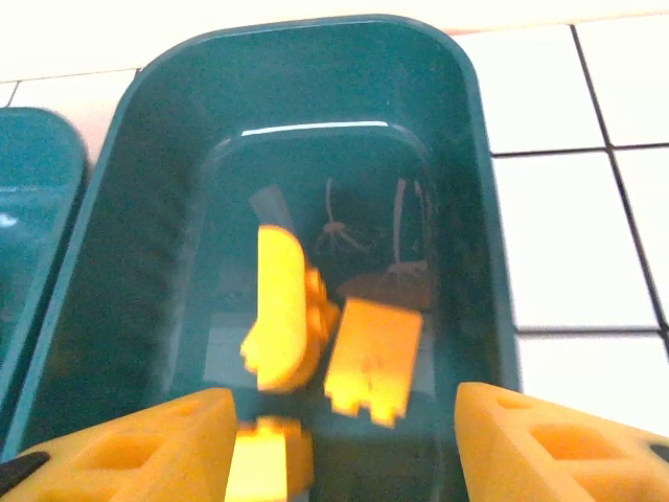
depth of the spot at pixel 618,60 (cm) ... 24.4
the spot at pixel 45,352 distance to camera (cm) ... 14.6
the spot at pixel 129,182 camera distance (cm) ... 19.1
more remote of the spot at pixel 616,297 and the spot at pixel 361,157 ... spot at pixel 361,157
the spot at pixel 192,70 depth (cm) ... 20.5
the spot at pixel 398,195 range from camera (cm) ... 22.0
d(the spot at pixel 618,60, the spot at pixel 192,70) (cm) ... 24.4
